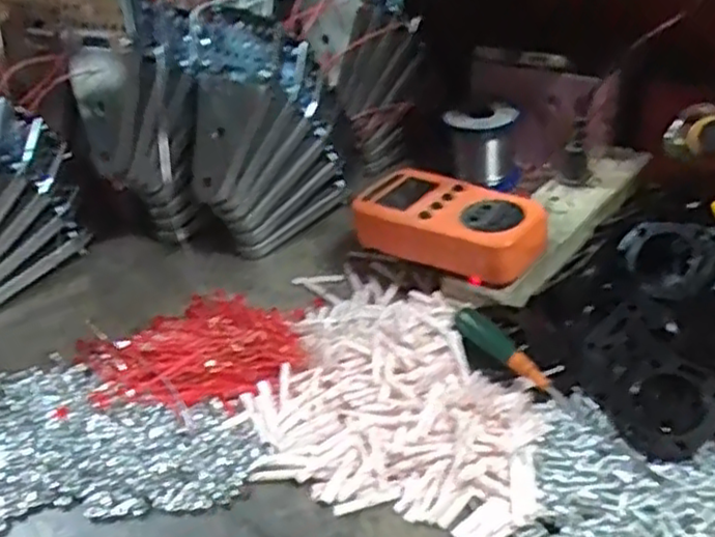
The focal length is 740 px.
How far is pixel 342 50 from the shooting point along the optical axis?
1.719 ft

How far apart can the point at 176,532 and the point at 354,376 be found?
12.6 centimetres

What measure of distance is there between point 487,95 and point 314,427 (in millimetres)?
335

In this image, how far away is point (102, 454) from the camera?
0.427 meters

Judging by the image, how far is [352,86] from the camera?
555 mm

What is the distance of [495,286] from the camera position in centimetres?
46.1

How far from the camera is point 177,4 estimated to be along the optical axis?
1.520 ft

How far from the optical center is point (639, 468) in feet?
1.174

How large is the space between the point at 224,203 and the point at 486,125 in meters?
0.207

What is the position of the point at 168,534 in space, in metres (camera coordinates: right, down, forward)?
(-0.098, 0.138, 0.382)

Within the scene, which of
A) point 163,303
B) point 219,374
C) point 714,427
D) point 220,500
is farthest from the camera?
point 163,303

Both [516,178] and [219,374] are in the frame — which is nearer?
[219,374]

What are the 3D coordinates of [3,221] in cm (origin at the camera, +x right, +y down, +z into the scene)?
(-22.9, -3.0, 47.7)

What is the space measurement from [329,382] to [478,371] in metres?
0.086

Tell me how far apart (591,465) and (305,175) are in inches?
11.56

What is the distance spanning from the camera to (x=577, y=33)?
0.700 m

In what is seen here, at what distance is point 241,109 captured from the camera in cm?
49.0

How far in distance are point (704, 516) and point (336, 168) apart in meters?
0.347

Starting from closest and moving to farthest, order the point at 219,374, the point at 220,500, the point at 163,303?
the point at 220,500, the point at 219,374, the point at 163,303

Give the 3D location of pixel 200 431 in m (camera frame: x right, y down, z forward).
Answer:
(-0.092, 0.096, 0.434)

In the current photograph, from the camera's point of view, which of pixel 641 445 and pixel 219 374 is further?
pixel 219 374

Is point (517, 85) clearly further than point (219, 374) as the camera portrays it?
Yes

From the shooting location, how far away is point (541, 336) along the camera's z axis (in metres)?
0.441
